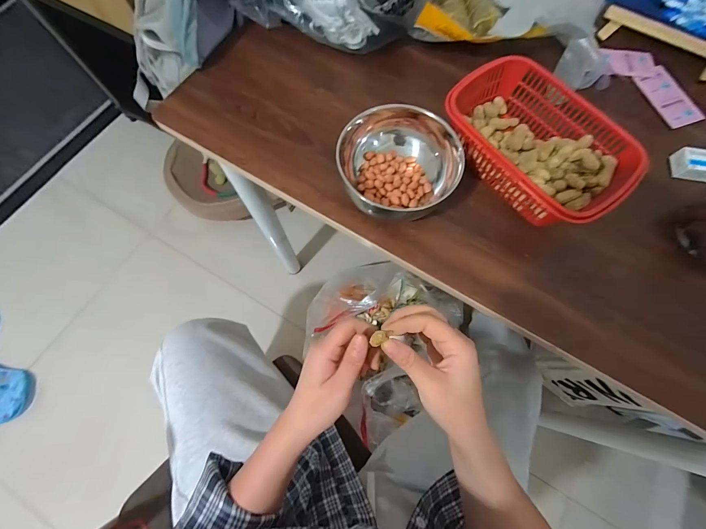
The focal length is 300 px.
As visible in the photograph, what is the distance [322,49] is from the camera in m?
0.427

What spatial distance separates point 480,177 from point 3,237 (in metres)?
1.501

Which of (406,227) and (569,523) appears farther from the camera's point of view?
(569,523)

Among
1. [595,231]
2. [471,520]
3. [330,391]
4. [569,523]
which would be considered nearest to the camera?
[330,391]

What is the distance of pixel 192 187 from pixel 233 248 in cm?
23.9

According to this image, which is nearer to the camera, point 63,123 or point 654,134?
point 654,134

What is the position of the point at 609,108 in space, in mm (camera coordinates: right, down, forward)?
(338, -206, 402)

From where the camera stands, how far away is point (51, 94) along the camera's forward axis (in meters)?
1.378

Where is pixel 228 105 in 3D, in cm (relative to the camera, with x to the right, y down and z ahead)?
(-16.4, -21.0, 40.0)

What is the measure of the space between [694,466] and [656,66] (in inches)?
25.13

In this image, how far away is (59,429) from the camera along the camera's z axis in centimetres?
97.1

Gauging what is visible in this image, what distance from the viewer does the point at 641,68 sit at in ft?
1.382

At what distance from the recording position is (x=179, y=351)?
1.679ft

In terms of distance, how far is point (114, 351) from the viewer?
1.120 m

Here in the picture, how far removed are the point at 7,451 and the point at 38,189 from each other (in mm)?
848

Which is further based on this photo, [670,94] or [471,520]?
[670,94]

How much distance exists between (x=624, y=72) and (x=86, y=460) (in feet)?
5.514

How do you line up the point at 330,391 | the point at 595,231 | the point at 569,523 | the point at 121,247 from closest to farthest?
the point at 330,391 < the point at 595,231 < the point at 569,523 < the point at 121,247

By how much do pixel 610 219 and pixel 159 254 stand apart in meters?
1.375

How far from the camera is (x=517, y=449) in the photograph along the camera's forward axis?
50.9 centimetres

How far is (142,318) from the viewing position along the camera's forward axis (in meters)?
1.186

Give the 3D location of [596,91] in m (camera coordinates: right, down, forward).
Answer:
(0.331, -0.236, 0.414)

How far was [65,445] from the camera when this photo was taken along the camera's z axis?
98.1cm
